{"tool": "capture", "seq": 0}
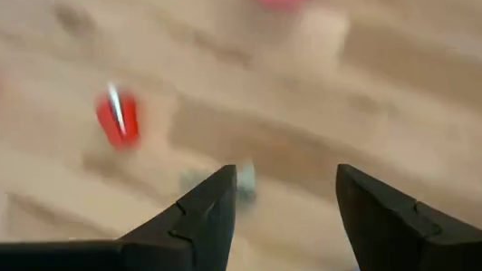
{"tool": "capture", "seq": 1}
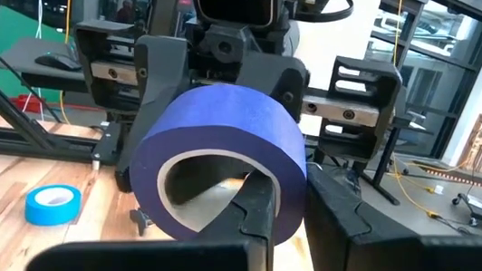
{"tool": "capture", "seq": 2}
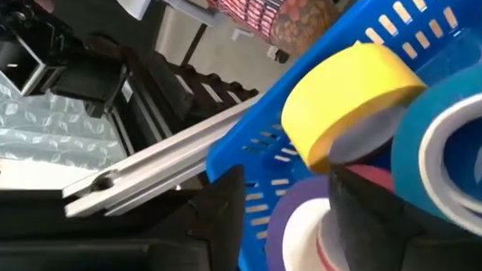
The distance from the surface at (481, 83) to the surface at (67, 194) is 18.3 cm.
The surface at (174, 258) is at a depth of 4.4 cm.
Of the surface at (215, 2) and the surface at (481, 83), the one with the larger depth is the surface at (215, 2).
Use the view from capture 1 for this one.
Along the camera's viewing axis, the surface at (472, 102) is 444.4 cm out.
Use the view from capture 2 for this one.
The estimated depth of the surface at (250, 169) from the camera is 18.4 cm.
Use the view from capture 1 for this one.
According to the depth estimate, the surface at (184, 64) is 15.3 cm from the camera.
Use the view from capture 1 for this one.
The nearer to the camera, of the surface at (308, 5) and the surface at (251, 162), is the surface at (251, 162).
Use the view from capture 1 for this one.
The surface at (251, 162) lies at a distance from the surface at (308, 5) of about 15.8 cm.
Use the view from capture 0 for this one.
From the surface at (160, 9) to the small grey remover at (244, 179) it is 14.5 cm.
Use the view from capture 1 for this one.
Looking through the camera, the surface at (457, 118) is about 459.5 cm away.
